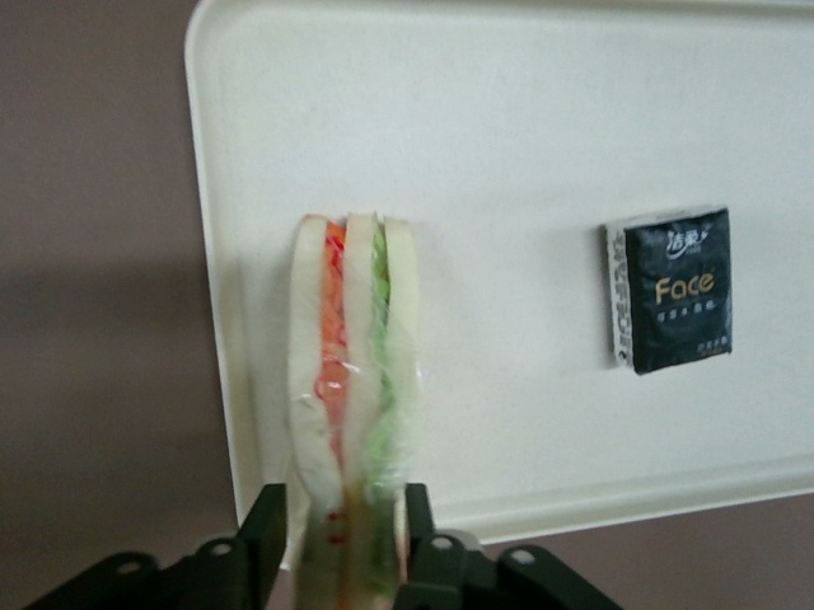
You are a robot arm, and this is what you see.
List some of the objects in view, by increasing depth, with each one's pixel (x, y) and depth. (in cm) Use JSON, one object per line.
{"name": "white tray", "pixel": [505, 134], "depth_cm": 22.9}
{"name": "black tissue pack", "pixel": [670, 273], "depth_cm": 23.6}

